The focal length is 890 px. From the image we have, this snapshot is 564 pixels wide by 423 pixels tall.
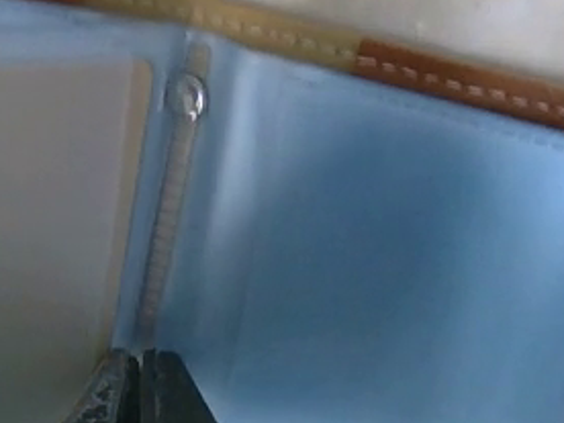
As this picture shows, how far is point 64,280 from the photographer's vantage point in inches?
5.10

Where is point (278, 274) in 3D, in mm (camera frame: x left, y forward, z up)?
(1, 143, -10)

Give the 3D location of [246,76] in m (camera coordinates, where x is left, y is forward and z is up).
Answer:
(0.006, 0.136, 0.020)

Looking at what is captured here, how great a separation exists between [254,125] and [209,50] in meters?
0.013

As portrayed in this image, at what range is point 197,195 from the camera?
5.57 inches

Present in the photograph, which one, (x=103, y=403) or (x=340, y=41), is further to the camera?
(x=340, y=41)

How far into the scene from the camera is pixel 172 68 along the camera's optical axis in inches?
5.39

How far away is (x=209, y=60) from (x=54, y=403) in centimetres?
5.8

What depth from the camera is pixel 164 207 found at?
0.143 m

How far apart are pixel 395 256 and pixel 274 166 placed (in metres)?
0.023

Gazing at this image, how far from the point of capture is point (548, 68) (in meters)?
0.129

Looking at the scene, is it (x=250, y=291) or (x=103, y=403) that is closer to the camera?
(x=103, y=403)

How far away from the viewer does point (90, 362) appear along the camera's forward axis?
0.463 feet

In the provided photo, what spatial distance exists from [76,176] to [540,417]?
0.079m

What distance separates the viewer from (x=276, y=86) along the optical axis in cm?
13.5

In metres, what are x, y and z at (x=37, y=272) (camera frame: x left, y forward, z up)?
(0.035, 0.123, -0.009)

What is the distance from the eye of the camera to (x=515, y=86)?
130 mm

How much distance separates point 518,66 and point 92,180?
0.063 m

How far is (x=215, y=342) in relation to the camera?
14.7cm

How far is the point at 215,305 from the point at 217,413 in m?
0.020
